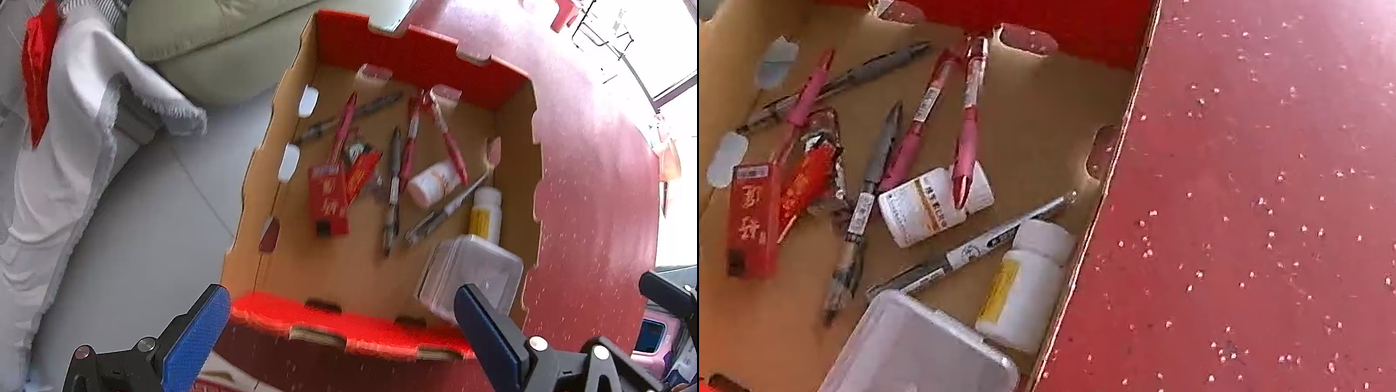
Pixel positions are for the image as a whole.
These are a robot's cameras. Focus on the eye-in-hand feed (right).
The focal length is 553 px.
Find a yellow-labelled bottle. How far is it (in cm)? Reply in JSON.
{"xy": [1026, 283], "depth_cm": 26.7}
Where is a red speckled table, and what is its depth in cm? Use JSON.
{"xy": [1320, 202], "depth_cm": 28.7}
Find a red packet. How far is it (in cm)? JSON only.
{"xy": [754, 222], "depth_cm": 30.4}
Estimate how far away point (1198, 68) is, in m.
0.314
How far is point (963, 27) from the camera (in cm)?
33.6
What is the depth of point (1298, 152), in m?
0.294
